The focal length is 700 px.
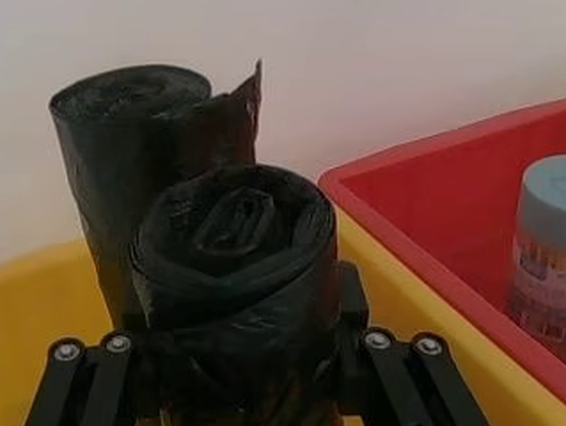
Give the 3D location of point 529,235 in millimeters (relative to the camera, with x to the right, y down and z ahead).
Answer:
(103, 9, 302)

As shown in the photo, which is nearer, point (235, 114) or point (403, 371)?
point (403, 371)

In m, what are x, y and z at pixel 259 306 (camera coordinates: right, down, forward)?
(-0.005, 0.019, 0.141)

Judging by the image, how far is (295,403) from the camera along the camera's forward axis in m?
0.151

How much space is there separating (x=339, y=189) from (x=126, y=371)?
20.3cm

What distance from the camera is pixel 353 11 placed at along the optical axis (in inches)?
15.47

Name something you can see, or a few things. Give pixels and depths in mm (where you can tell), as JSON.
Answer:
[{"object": "garbage bag", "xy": [235, 242]}, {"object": "ragged-topped roll", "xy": [128, 135], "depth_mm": 189}]

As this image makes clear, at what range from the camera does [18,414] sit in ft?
1.005

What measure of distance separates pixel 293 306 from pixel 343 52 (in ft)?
0.925

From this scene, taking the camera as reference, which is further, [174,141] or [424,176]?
[424,176]

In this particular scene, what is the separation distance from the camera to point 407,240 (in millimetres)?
292

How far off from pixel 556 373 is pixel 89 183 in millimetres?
156

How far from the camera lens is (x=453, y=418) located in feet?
0.449

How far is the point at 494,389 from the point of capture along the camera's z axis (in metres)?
0.227

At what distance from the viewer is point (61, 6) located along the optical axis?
1.056ft

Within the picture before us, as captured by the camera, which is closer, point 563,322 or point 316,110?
point 563,322

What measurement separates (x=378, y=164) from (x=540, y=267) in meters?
0.093

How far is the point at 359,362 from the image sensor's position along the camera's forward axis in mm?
152
